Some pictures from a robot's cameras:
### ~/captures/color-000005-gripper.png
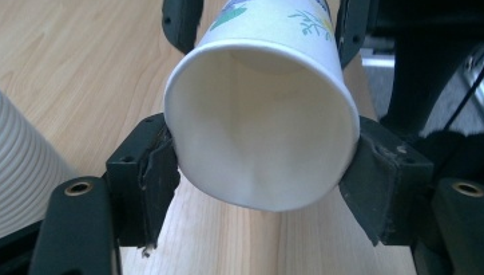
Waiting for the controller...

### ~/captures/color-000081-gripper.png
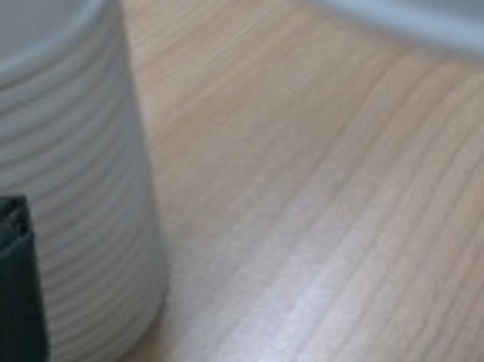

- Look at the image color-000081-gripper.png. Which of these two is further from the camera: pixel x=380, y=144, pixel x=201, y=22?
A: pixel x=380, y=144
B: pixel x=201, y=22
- B: pixel x=201, y=22
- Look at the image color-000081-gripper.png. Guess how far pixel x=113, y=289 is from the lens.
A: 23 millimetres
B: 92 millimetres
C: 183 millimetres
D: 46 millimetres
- C: 183 millimetres
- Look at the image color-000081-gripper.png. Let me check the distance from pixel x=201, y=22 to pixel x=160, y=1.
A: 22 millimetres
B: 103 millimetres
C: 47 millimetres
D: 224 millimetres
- A: 22 millimetres
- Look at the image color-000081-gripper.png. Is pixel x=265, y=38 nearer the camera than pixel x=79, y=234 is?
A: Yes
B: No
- B: No
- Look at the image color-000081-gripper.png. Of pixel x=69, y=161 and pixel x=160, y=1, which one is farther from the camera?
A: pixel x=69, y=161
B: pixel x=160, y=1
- B: pixel x=160, y=1
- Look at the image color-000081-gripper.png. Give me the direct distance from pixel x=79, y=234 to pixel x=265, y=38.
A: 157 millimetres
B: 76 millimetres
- A: 157 millimetres
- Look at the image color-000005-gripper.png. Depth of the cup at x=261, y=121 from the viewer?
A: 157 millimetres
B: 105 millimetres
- B: 105 millimetres
